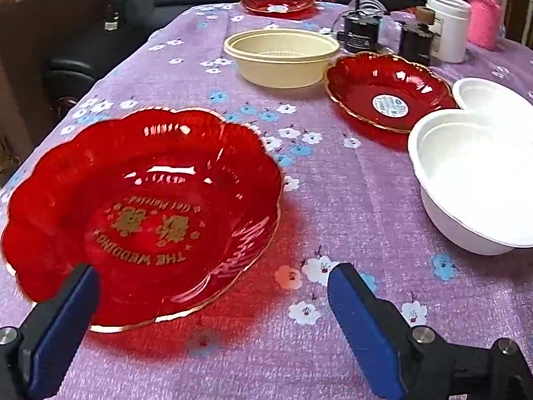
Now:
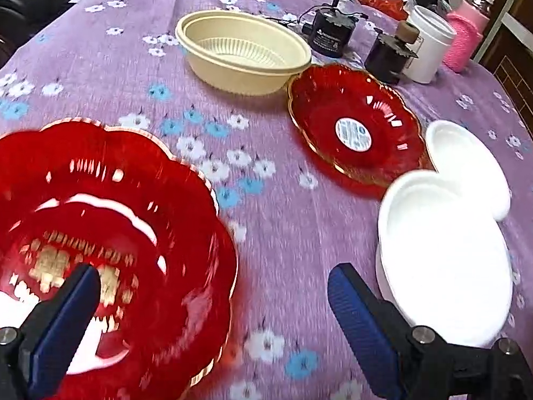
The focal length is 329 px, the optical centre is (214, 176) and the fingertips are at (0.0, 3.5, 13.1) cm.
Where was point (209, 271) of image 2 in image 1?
[269, 207]
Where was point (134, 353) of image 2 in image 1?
[200, 279]
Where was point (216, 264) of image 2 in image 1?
[274, 201]
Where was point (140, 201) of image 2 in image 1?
[206, 163]
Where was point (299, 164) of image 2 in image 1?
[342, 132]
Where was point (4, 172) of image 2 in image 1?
[91, 151]
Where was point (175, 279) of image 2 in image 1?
[238, 217]
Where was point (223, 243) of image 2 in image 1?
[280, 184]
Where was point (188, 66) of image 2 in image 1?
[240, 76]
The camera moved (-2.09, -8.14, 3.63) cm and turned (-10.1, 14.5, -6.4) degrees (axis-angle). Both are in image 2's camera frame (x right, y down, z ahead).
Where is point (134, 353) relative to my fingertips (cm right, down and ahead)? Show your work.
Same point in image 1: (200, 279)
Lens distortion: too large to triangulate
Depth by eye ≈ 17.4 cm
Right of the camera ≈ -4.8 cm
Down from the camera ≈ 10.7 cm
Offset = (right, down, depth) - fingertips = (-4.8, 10.7, 17.4) - (0.0, 3.5, 13.1) = (-4.8, 7.2, 4.3) cm
Would the fingertips close on that exact spot? no
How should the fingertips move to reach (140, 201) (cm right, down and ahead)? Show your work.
Same point in image 1: (206, 163)
Lens distortion: small
Without the rotation = (206, 163) rotated by (10.1, -14.5, 6.4) degrees = (124, 96)
Shift in y = 96 - 201 = -105 px
Pixels from centre = 96 - 176 = -80 px
Depth = (focal length · move down - pixels from centre · move ahead) / shift = (329 · (-8.14) - (-80) · 3.63) / (-105) = (-2678.06 - (-290.4)) / (-105) = -2387.66 / (-105) = 22.7 cm
Right of the camera = (x - centre x) · depth / focal length = (140 - 214) · 22.7 / 329 = -5.1 cm
Down from the camera = (y - centre y) · depth / focal length = (201 - 176) · 22.7 / 329 = 1.7 cm
Offset = (right, down, depth) - fingertips = (-5.1, 1.7, 22.7) - (0.0, 3.5, 13.1) = (-5.1, -1.8, 9.6) cm
Would the fingertips close on that exact spot? no
